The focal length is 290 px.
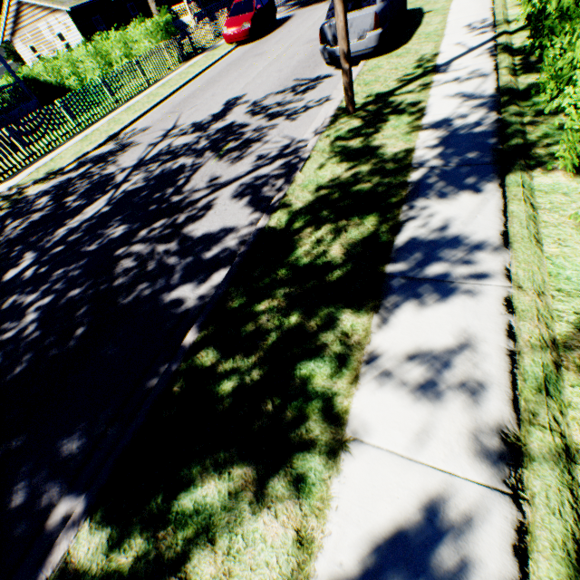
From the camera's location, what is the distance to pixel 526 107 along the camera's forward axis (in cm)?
488

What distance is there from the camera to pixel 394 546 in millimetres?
1891

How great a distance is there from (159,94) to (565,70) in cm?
1480

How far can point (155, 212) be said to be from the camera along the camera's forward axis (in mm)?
6074

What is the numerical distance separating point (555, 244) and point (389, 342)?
84.2 inches

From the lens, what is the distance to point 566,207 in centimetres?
335

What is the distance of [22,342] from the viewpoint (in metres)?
4.48

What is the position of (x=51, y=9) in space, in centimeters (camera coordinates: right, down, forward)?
(-2104, -2471, 2555)

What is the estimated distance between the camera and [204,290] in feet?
13.6

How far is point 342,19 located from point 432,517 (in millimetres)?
7077

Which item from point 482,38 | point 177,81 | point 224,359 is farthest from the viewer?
point 177,81

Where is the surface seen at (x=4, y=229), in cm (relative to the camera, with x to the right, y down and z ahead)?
(-761, -161, 774)

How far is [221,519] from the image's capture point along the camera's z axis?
223 centimetres

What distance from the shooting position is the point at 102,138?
36.0 feet

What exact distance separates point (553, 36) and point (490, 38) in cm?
356

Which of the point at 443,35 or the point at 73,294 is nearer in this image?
the point at 73,294

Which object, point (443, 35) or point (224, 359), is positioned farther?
point (443, 35)

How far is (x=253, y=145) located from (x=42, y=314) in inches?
216

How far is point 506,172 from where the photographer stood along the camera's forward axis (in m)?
3.85

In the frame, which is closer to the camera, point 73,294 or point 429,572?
point 429,572

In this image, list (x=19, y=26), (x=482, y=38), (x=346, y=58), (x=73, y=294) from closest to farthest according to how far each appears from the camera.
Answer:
(x=73, y=294) → (x=346, y=58) → (x=482, y=38) → (x=19, y=26)

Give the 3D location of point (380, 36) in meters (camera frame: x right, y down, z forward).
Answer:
(2.43, -6.83, 7.82)

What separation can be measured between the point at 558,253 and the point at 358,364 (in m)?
2.43
